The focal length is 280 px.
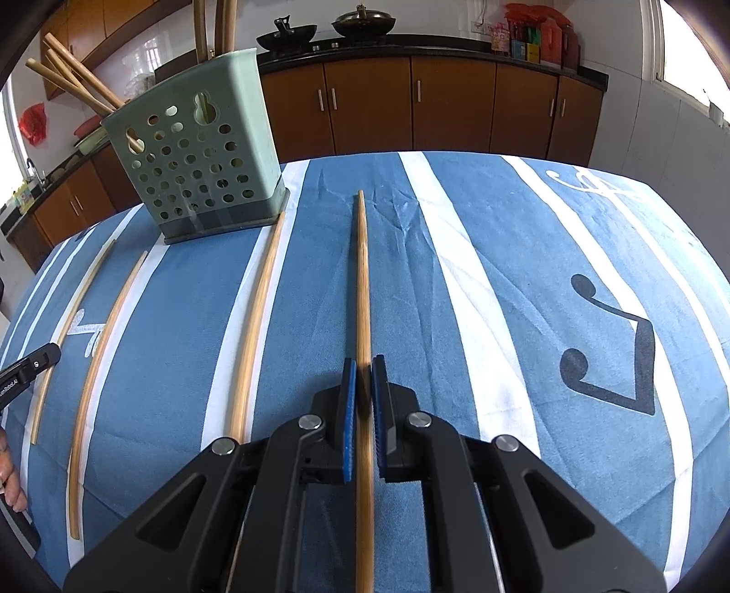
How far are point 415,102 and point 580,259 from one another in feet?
4.085

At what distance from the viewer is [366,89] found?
3.325 ft

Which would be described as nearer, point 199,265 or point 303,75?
point 199,265

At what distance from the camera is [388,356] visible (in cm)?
13.7

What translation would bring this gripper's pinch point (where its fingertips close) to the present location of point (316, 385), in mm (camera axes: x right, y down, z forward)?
(-24, 6, 1)

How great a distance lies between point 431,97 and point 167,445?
4.687 ft

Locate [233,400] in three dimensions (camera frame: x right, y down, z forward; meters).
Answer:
(-0.067, 0.053, 0.126)

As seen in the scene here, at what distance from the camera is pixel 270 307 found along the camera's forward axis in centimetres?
16.3

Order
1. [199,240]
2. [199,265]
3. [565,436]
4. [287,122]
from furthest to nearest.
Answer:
[287,122] > [199,240] > [199,265] > [565,436]

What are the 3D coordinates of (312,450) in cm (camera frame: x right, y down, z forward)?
(-1.5, 4.4, 7.1)

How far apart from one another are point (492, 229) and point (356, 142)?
1.243 meters

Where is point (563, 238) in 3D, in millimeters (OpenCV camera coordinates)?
(165, -48, 189)

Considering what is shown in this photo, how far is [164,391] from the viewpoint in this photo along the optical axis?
0.421 ft

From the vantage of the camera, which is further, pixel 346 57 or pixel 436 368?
pixel 346 57

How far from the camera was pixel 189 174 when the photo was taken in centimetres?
17.7

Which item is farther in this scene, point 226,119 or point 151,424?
point 226,119

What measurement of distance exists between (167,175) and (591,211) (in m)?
0.405

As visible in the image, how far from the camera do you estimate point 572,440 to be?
0.095m

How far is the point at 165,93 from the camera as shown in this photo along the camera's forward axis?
0.383 ft

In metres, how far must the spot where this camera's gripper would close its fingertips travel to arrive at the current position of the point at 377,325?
0.030

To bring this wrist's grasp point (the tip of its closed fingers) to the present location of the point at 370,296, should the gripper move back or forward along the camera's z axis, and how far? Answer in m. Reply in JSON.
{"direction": "forward", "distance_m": 0.034}

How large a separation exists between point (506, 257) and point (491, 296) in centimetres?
4.2

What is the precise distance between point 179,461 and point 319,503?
0.251 feet

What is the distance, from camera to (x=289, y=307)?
0.163 m

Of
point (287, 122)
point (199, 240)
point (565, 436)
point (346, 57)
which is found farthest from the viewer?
point (287, 122)

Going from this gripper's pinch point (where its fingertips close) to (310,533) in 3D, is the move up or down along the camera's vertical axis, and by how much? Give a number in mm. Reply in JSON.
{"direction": "down", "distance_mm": 62}

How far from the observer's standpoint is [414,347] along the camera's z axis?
13.9cm
